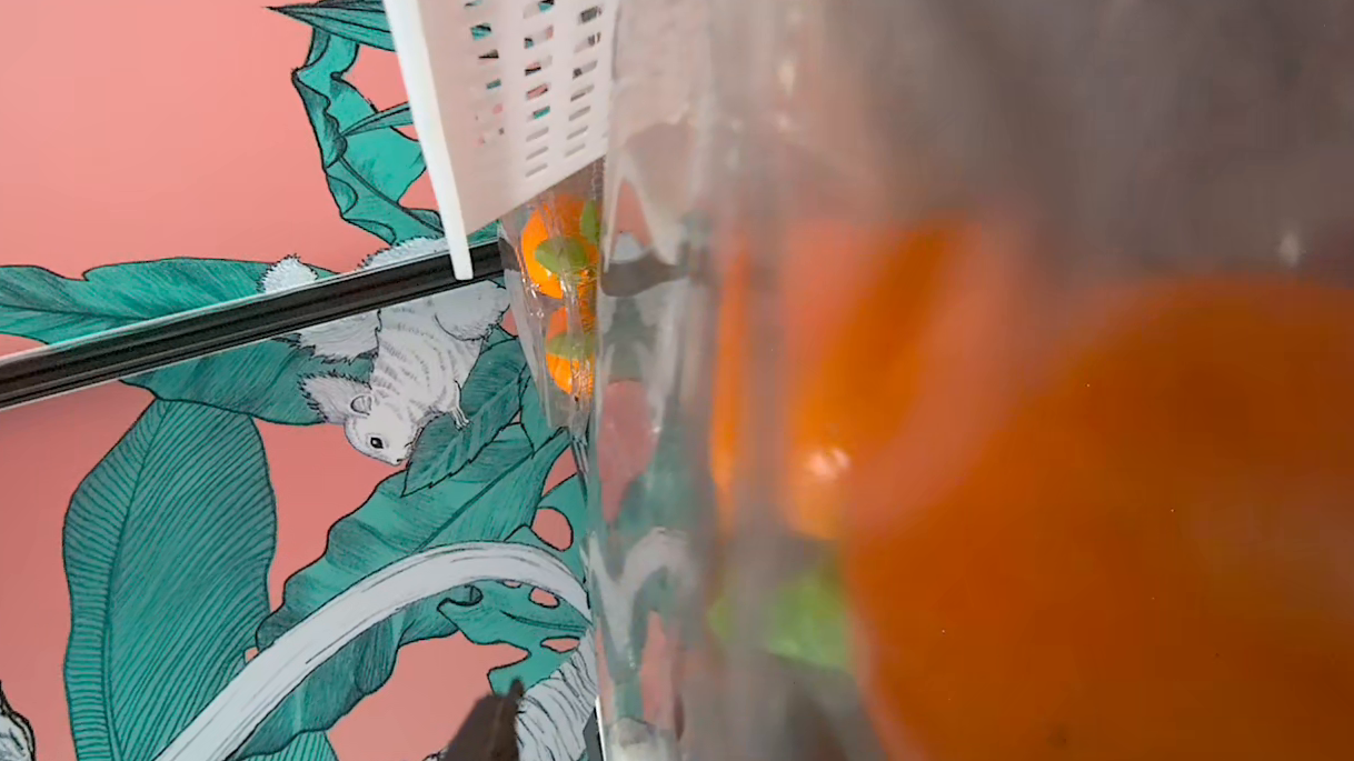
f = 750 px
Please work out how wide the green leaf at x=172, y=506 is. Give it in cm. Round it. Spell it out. Eighteen centimetres
